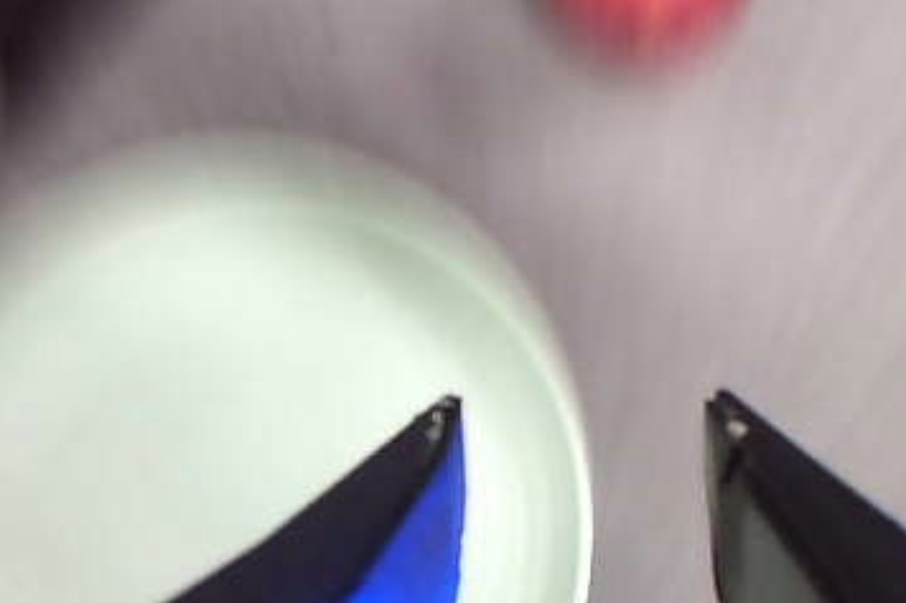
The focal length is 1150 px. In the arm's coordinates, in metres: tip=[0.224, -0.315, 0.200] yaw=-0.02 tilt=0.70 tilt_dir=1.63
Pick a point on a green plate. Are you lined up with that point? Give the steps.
Green plate: pixel (189, 428)
Spot straight below the gripper: (638, 540)
Gap right in the picture ≈ -0.129 m
Gap up in the picture ≈ 0.032 m
Picture right, in the arm's axes = (cos(yaw), sin(yaw)) = (cos(-0.02), sin(-0.02)) = (1.000, -0.020)
Picture up, in the arm's axes = (-sin(yaw), cos(yaw)) = (0.020, 1.000)
Move = gap right × picture right + gap up × picture up = -0.129 × (1.000, -0.020) + 0.032 × (0.020, 1.000) = (-0.128, 0.035) m
Target = tip + move = (0.224, -0.315) + (-0.128, 0.035) = (0.096, -0.280) m
Distance to move = √((-0.128)² + 0.035²) = 0.133 m
Lined up (within 0.02 m)? 0.133 ≥ 0.02, so no
